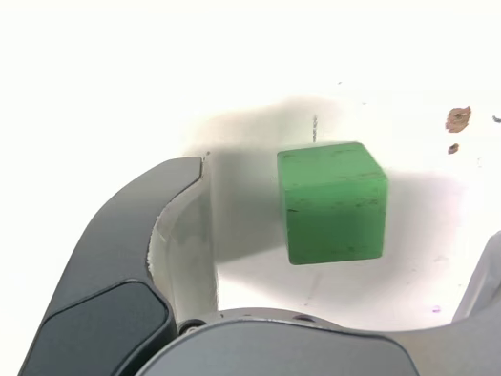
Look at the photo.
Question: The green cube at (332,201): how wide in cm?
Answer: approx. 4.0 centimetres

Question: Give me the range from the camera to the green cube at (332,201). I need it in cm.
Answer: approx. 14.8 centimetres

